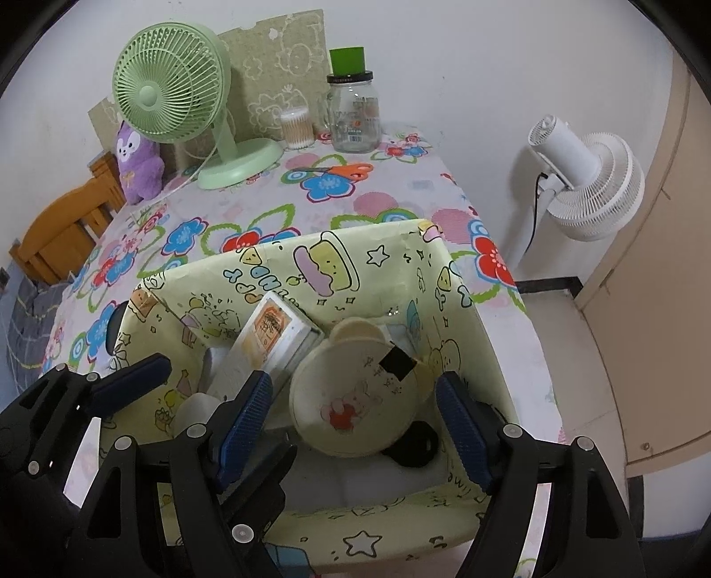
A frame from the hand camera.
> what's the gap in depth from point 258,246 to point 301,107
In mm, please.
260mm
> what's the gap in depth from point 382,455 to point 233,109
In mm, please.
266mm
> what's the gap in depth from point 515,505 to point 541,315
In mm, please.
949mm
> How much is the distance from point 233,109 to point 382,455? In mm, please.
625mm
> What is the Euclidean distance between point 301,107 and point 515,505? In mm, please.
563mm
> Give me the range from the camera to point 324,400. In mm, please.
117mm
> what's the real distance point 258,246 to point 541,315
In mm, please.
1217mm
